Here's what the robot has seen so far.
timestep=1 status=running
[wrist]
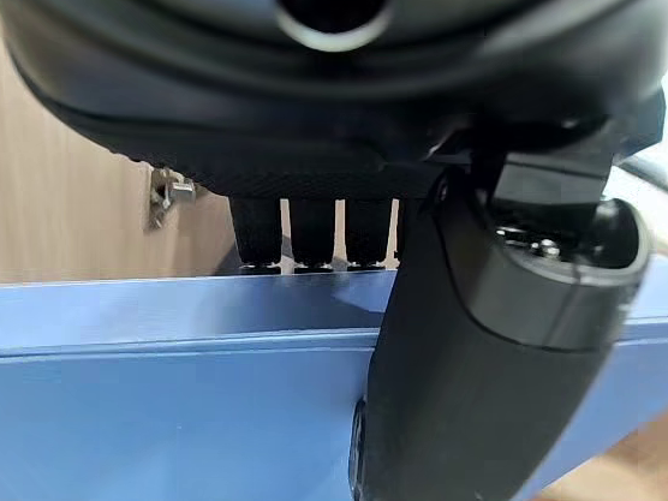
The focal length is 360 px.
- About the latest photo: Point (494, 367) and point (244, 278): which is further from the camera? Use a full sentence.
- Of point (494, 367) and point (244, 278), the one farther from the camera is point (244, 278).
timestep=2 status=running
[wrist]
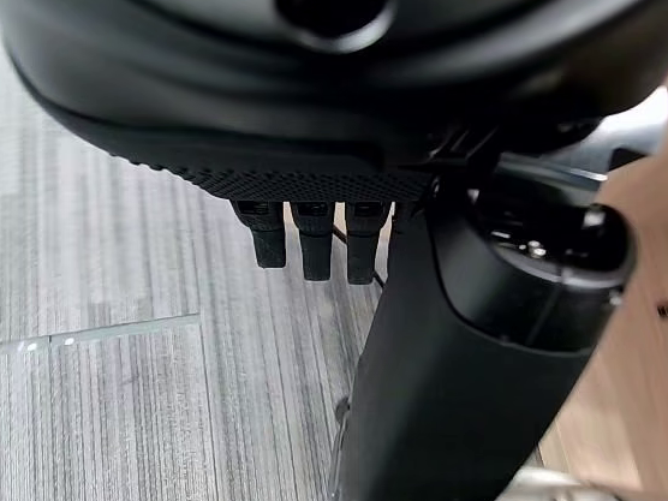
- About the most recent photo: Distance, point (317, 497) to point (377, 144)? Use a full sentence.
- From point (317, 497) to point (377, 144) it is 60.5 cm.
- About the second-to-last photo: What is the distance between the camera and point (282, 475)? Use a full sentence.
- The distance between the lens and point (282, 475) is 12.0 cm.
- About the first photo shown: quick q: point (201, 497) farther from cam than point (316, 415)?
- yes
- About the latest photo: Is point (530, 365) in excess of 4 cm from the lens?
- yes
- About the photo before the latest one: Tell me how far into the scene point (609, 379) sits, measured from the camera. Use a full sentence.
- The depth at point (609, 379) is 11.0 cm.
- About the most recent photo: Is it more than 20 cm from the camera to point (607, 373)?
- yes
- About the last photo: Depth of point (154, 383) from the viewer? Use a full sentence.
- The distance between the camera and point (154, 383) comes out to 55.5 cm.
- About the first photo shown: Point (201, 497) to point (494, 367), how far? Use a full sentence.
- A string stretched from point (201, 497) to point (494, 367) would measure 12.0 cm.
